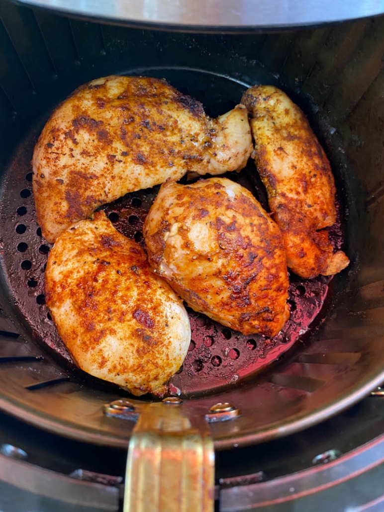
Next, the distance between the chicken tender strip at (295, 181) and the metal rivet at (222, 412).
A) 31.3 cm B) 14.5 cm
B

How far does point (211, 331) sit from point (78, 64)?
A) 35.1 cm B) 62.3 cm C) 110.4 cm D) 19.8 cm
D

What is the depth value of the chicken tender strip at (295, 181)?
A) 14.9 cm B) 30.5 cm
B

